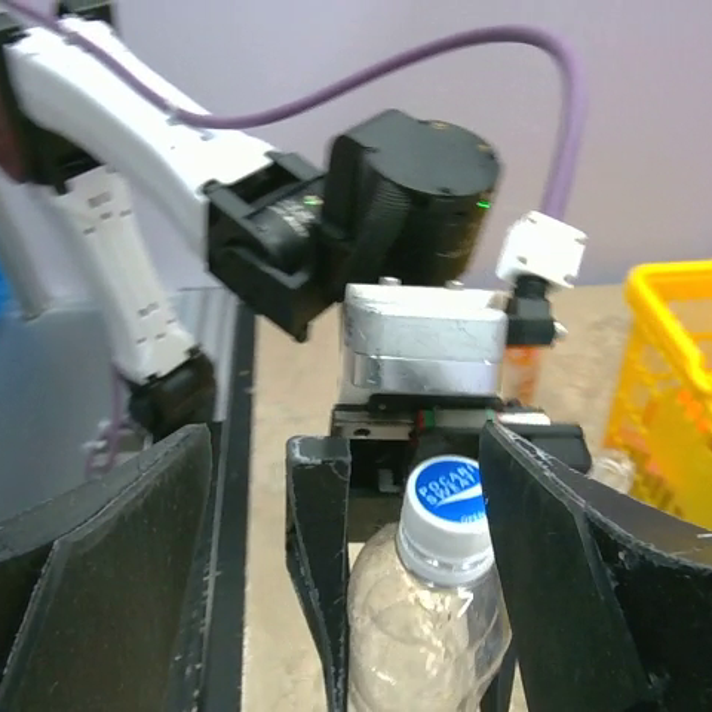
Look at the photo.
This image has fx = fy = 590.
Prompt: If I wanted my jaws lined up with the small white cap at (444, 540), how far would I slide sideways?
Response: right 0.03 meters

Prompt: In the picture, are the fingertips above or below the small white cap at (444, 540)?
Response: above

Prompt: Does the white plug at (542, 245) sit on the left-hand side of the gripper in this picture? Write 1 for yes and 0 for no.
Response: 0

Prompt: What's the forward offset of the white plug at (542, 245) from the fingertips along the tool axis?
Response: 0.05 meters

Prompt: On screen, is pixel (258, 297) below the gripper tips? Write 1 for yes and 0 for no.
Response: 0

